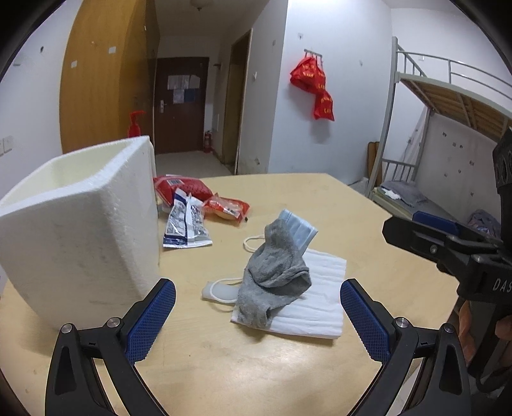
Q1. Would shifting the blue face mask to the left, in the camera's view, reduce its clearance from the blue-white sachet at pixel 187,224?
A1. Yes.

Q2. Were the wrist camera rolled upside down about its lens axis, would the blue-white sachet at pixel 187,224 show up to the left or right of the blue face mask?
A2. Right.

